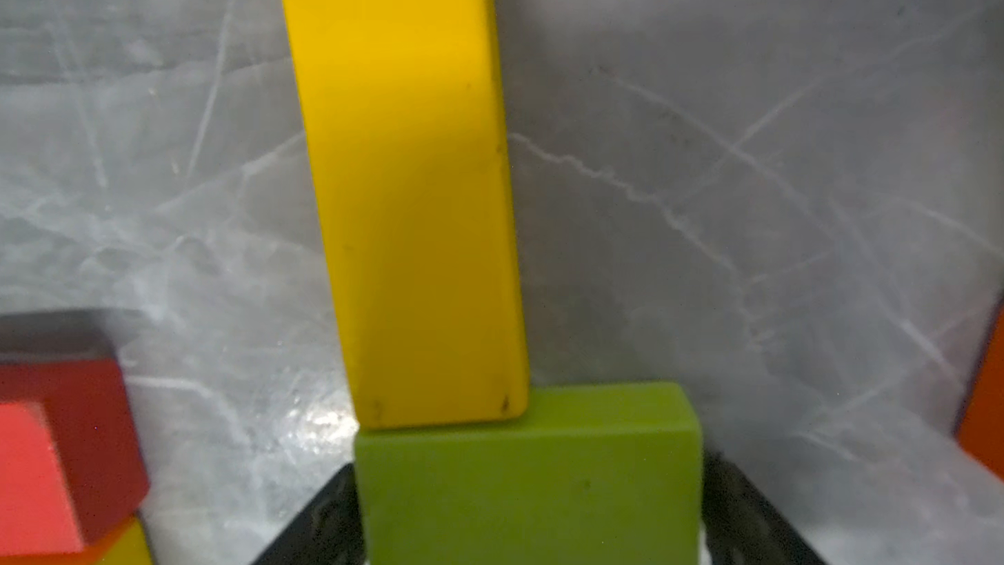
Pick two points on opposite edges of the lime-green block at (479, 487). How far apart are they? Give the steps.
Real size ~ 5.9 cm
Opposite edges: (358, 491), (702, 480)
Size in pixels = sqrt((702 - 358)**2 + (491 - 480)**2) = 344 px
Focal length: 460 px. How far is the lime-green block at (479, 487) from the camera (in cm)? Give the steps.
Distance = focal length * real size / size in pixels = 460 * 5.9 / 344 = 7.9 cm
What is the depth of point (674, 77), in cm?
8.1
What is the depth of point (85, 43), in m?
0.08
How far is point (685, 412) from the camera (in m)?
0.08
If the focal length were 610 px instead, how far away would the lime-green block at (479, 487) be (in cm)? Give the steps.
Distance = focal length * real size / size in pixels = 610 * 5.9 / 344 = 10.5 cm
